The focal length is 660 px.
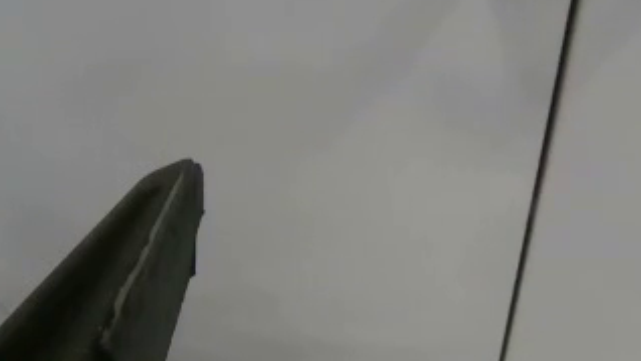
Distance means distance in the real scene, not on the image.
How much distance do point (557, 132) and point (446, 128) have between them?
0.052m

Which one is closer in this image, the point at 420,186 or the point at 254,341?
the point at 420,186

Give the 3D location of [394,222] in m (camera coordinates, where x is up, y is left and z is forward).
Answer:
(-0.024, -0.042, 0.372)

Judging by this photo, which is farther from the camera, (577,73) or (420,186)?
(420,186)

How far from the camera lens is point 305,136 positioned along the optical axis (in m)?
0.336

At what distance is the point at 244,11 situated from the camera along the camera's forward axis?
28.8cm

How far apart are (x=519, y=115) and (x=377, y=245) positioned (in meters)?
0.130

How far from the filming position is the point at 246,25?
0.962 feet

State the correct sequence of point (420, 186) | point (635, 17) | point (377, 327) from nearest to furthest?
point (635, 17) < point (420, 186) < point (377, 327)

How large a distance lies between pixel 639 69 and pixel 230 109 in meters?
0.191

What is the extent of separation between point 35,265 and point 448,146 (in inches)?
12.82

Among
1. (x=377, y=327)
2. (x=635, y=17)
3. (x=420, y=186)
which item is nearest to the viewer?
(x=635, y=17)

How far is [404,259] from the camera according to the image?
15.60 inches

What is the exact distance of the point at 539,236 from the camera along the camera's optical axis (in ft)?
1.166

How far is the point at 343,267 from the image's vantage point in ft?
1.362

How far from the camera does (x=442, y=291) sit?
1.363 ft

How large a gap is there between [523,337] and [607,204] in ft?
0.495

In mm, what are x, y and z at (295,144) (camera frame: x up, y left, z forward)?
(18, 12, 341)

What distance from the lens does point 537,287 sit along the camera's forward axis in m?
0.393

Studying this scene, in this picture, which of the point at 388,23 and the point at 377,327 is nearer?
the point at 388,23

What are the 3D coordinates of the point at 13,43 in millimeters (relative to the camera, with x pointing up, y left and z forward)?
(65, 144, 335)

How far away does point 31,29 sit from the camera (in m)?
0.326

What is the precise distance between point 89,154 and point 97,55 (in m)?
0.077
